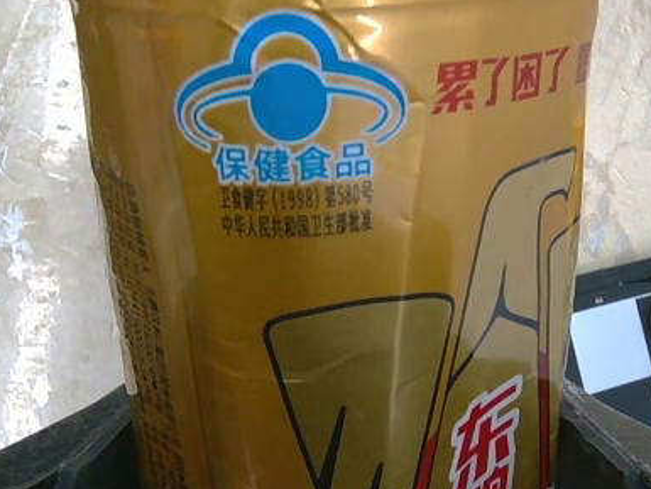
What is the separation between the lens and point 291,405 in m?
0.072

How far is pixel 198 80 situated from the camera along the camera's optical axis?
0.209 feet

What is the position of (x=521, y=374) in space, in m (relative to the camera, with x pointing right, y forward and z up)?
(0.026, 0.086, -0.017)

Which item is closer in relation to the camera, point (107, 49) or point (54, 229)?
point (107, 49)

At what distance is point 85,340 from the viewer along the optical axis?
0.266 meters

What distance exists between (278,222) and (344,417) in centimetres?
2.3

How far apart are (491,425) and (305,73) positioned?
0.050 metres

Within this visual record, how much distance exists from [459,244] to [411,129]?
0.046 feet

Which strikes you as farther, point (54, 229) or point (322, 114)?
point (54, 229)

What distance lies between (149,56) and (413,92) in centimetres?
2.5

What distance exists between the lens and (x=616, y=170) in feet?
1.056

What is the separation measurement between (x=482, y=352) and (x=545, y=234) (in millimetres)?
17

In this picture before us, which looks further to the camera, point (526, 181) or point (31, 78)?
point (31, 78)

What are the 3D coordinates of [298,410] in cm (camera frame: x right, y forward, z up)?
(-0.3, 7.2, -1.8)

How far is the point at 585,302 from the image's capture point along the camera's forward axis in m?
0.286

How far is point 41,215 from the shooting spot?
0.886 ft

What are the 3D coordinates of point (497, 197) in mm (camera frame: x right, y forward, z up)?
(19, 74, 5)

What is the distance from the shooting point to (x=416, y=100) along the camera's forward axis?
0.065 meters

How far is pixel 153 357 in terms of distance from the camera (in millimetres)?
80

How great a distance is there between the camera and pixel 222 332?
0.234 feet
